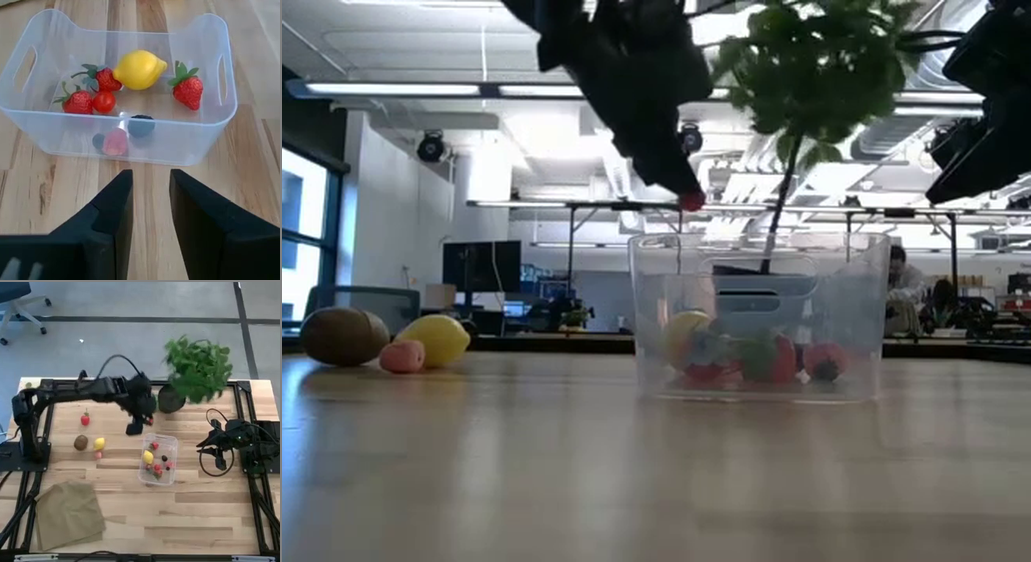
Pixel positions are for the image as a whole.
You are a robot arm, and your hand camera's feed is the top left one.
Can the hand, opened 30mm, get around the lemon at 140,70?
no
